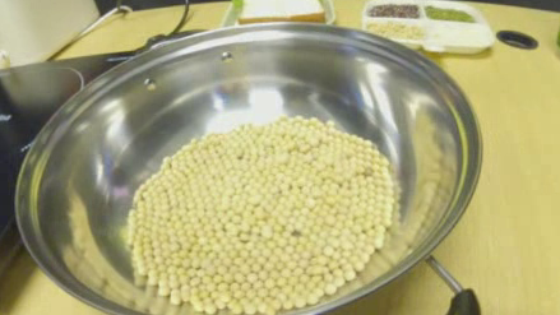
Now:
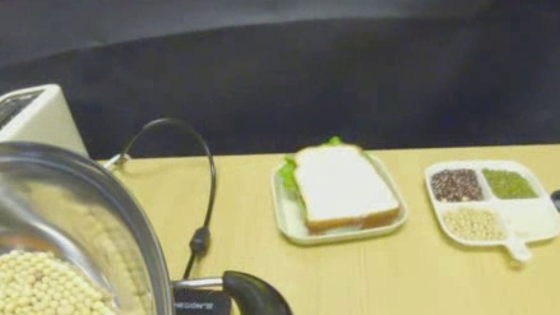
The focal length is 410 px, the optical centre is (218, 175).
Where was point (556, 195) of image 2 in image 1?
[505, 33]
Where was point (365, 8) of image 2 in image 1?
out of view
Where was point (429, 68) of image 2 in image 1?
out of view
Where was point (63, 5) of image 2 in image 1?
out of view
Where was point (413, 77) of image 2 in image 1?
out of view
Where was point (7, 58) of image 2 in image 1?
out of view
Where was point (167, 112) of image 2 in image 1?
out of view
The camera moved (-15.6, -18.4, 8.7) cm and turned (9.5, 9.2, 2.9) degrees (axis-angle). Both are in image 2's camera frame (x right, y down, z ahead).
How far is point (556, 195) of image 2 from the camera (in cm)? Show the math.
Match in image 1: (505, 33)
Lens distortion: too large to triangulate
Depth ≈ 40.2 cm
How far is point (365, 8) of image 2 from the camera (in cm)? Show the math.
Match in image 1: out of view, so can't triangulate
Depth ≈ 55.2 cm
